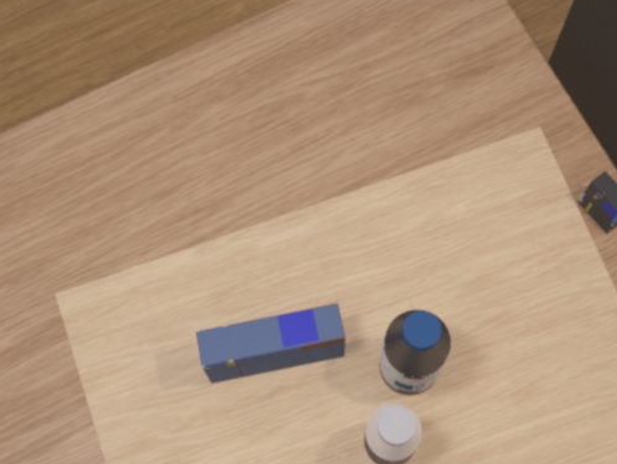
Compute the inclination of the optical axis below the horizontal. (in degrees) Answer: 71
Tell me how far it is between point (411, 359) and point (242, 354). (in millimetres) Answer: 145
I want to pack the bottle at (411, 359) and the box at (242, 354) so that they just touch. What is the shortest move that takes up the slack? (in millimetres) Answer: 32
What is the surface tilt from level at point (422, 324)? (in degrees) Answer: 0
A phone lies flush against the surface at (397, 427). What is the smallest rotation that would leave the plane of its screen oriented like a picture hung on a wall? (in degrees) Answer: 90
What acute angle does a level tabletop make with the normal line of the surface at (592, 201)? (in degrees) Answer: 0
